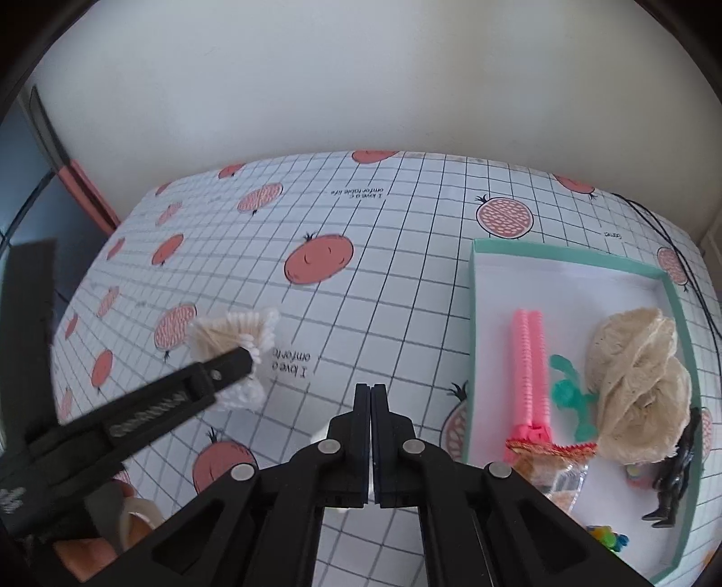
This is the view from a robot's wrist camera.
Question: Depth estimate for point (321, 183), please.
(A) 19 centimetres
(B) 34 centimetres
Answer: B

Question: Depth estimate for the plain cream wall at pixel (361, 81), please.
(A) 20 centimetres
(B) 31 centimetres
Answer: B

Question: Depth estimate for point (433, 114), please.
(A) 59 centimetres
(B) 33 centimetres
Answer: B

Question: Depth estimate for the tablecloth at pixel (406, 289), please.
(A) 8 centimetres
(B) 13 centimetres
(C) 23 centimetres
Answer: C

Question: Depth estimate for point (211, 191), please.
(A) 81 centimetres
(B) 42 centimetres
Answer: B

